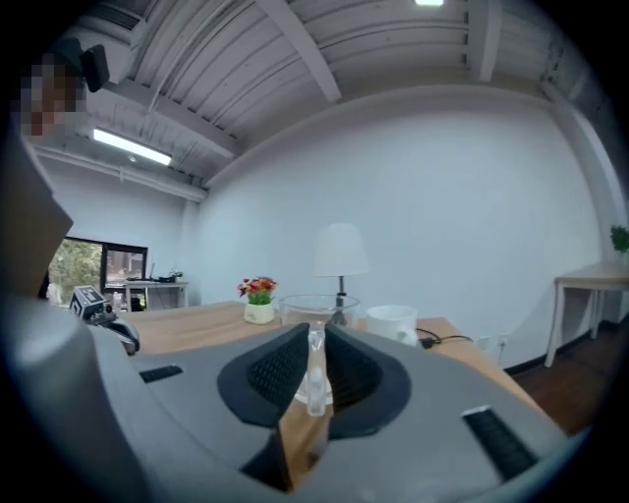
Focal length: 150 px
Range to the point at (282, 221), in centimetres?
149.1 centimetres

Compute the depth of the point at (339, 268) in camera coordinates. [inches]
16.8 inches

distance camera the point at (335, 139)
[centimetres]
128.1 centimetres

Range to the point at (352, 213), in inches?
45.3 inches

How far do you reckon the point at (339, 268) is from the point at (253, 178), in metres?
1.955 metres

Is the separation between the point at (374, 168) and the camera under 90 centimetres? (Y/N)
N

